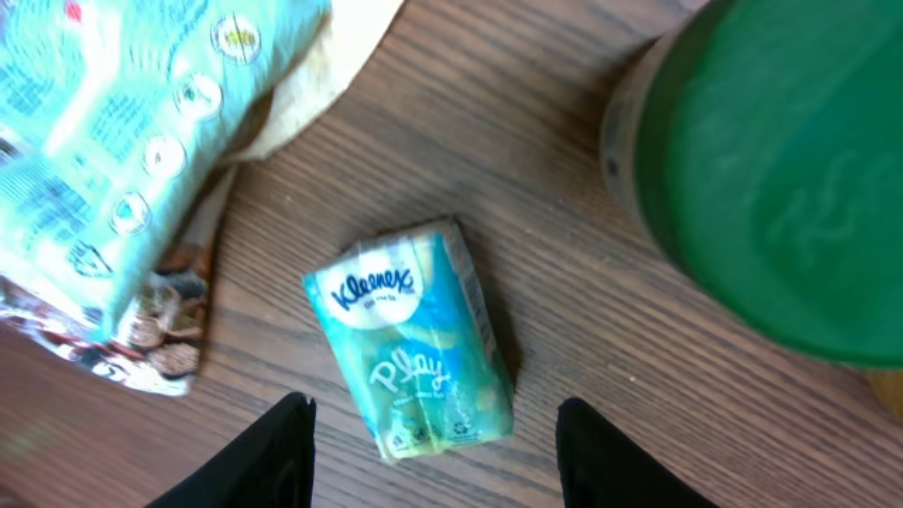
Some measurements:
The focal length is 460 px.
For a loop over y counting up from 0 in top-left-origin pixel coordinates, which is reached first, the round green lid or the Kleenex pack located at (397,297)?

the round green lid

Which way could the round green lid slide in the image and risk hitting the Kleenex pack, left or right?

left

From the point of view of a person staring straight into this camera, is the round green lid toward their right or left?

left

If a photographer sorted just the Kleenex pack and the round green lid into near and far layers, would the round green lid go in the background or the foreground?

the foreground

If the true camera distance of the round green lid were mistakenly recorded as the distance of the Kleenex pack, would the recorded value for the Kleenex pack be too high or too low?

too low

